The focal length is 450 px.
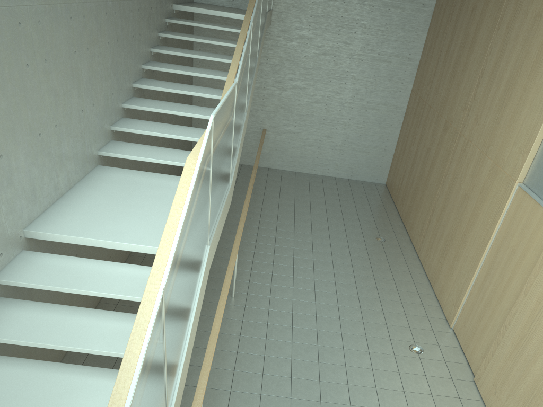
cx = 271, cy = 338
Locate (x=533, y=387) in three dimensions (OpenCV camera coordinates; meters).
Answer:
(2.47, 0.46, 4.26)

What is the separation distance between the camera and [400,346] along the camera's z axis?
5.78 metres

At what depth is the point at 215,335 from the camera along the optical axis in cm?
413

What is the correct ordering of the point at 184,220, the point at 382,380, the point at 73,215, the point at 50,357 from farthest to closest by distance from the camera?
the point at 382,380 > the point at 50,357 > the point at 73,215 > the point at 184,220

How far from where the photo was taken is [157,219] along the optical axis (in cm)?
424

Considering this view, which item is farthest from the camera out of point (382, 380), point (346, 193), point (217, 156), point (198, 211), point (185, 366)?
point (346, 193)

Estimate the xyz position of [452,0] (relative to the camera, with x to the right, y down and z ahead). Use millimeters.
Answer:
(3139, -5863, 7810)

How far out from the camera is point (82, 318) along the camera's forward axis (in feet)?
11.2

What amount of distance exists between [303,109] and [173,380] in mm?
8990

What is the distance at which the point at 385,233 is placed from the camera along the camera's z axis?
28.1 ft

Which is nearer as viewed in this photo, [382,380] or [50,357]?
[50,357]

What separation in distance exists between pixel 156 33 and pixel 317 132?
4.48 metres

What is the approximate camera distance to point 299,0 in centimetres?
882

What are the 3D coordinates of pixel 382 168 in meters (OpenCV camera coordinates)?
(2.64, -4.03, 10.69)

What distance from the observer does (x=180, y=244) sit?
8.42 ft

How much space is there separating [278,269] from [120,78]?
323 cm

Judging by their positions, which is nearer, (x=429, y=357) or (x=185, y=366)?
(x=185, y=366)

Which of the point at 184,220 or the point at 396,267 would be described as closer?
the point at 184,220

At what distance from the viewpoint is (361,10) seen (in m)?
8.88

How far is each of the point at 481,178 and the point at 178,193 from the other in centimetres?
452

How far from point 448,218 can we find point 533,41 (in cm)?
233

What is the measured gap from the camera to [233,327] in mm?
5666

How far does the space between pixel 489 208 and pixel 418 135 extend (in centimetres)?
402
